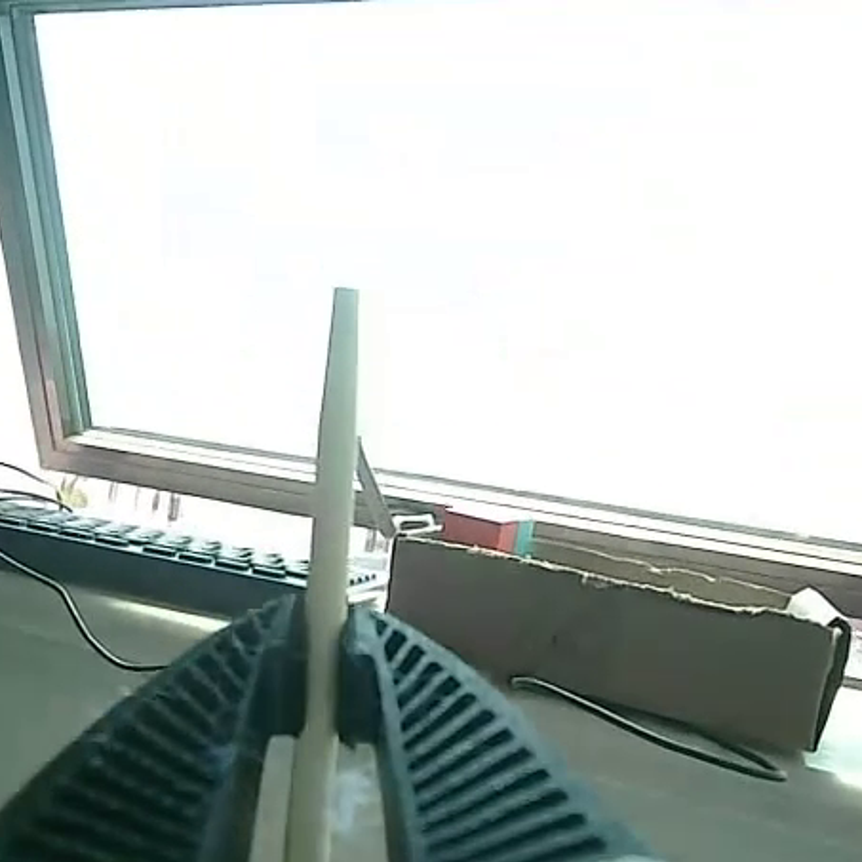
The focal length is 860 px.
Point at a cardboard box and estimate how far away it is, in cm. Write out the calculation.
Location: (602, 628)
Edge pixels: (391, 590), (833, 697)
Size in pixels = sqrt((833 - 391)**2 + (697 - 590)**2) = 455 px
Actual size ~ 17.3 cm
Distance from the camera = focal length * actual size / size in pixels = 860 * 17.3 / 455 = 32.7 cm
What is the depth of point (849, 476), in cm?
64.5
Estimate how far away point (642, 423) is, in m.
0.690
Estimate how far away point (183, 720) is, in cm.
9.8
